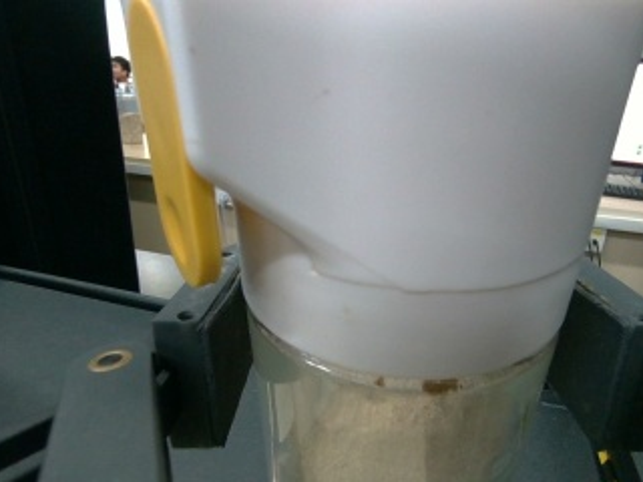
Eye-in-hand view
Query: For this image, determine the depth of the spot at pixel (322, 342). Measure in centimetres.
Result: The spot at pixel (322, 342) sits about 6.4 centimeters away.
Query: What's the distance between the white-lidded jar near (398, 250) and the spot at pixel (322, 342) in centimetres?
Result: I'd say 2.0 centimeters.
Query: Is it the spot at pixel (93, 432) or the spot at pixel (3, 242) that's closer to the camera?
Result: The spot at pixel (93, 432).
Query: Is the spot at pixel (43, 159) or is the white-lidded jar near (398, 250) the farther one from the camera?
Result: That would be the spot at pixel (43, 159).
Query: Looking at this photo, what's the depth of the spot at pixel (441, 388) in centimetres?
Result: I'd say 6.3 centimeters.
